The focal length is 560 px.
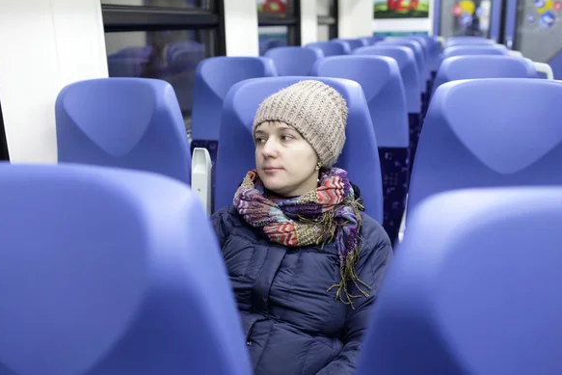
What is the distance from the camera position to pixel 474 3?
25.3 ft

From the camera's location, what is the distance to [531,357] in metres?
0.45

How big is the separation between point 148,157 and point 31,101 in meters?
0.61

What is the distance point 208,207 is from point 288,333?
1.59ft

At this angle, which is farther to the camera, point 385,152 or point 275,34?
point 275,34

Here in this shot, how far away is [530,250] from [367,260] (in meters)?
0.67

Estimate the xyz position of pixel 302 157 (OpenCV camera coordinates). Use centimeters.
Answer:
(4, -6, 118)

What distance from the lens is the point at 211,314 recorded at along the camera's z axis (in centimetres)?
49

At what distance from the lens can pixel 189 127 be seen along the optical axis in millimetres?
3062

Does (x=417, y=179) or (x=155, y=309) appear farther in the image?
(x=417, y=179)

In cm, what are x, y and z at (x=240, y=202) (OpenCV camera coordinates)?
(-8, 3, 115)

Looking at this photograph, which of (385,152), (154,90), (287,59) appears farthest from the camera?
(287,59)

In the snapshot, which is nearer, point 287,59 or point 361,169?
point 361,169

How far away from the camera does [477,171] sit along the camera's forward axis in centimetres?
127

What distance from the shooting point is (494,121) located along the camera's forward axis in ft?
4.14

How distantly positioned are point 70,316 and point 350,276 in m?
0.66

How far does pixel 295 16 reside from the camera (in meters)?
5.46

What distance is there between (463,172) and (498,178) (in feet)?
0.26

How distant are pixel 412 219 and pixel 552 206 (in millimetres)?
109

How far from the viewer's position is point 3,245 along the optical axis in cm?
53

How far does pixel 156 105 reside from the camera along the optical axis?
5.23ft

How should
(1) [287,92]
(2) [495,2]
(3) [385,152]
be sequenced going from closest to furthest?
(1) [287,92], (3) [385,152], (2) [495,2]

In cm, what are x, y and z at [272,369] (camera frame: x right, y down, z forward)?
(-2, 33, 101)
